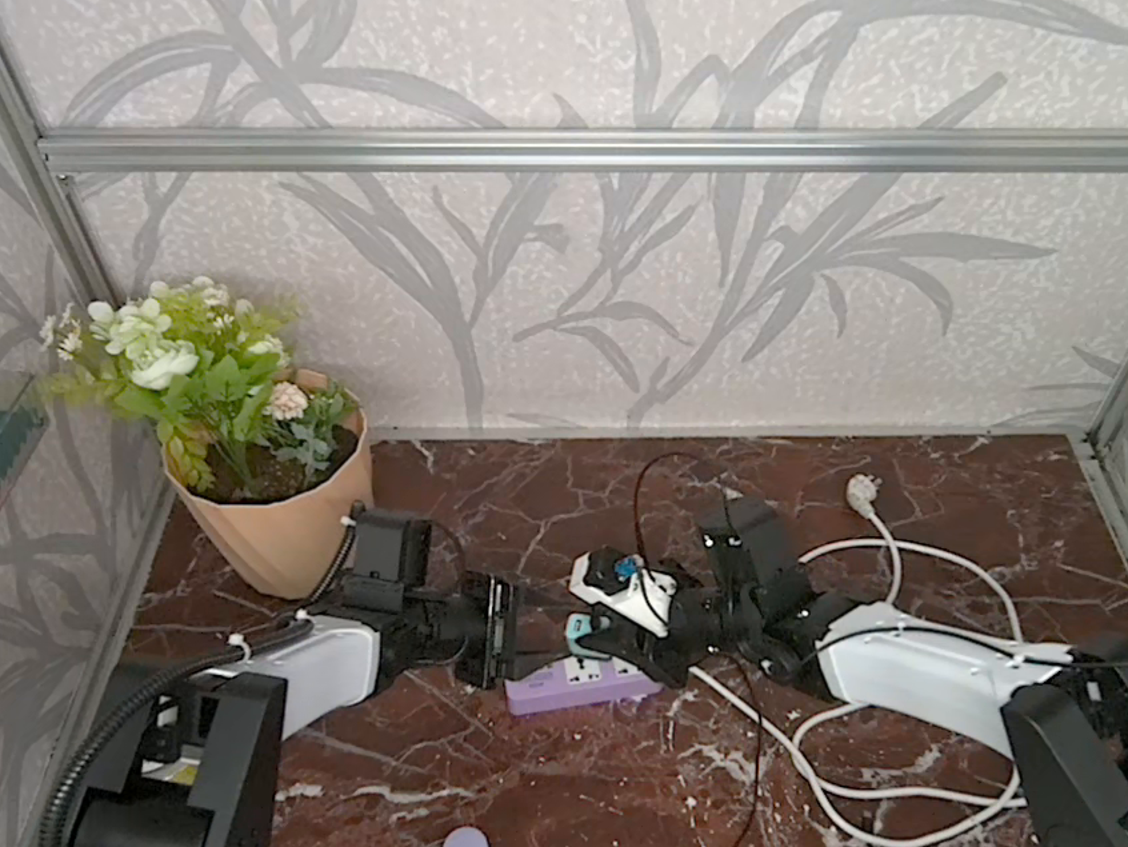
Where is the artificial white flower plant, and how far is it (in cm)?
(206, 366), 88.7 cm
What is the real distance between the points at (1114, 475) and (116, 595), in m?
1.23
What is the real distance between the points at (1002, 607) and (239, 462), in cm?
80.1
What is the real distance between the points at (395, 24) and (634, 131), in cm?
24.1
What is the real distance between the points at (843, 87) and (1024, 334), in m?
0.41
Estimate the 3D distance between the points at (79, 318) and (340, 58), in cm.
33.8
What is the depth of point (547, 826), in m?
0.91
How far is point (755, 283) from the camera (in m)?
1.11
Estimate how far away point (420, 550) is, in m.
0.81
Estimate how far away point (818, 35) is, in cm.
90.2
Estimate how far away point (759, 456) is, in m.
1.22
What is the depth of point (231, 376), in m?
0.89
